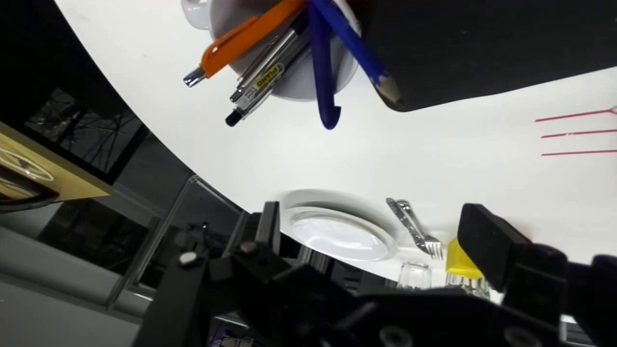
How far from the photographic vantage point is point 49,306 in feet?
9.317

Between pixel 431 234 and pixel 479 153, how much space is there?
9.43 inches

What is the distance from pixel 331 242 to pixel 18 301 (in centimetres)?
319.9

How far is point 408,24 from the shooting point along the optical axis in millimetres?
277

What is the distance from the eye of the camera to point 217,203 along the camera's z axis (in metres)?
2.650

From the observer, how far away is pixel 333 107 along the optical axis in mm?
208

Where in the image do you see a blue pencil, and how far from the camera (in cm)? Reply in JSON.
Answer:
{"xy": [354, 48], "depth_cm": 15.7}

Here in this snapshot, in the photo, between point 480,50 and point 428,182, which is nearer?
point 480,50

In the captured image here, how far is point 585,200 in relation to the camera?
0.401 metres

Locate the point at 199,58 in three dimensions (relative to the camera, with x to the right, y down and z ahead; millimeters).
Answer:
(-121, -129, 386)

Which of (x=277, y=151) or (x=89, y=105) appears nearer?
(x=277, y=151)

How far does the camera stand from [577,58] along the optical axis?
0.850ft

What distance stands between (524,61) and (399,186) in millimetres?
240

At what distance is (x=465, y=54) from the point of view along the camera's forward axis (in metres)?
0.283

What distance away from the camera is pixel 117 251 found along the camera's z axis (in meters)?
3.280

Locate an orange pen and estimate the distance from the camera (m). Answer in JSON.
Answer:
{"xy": [255, 36], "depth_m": 0.206}

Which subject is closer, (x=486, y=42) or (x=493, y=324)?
(x=493, y=324)

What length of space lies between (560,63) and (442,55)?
85 mm

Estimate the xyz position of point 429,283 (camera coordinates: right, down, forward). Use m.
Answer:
(0.243, 0.219, 0.701)
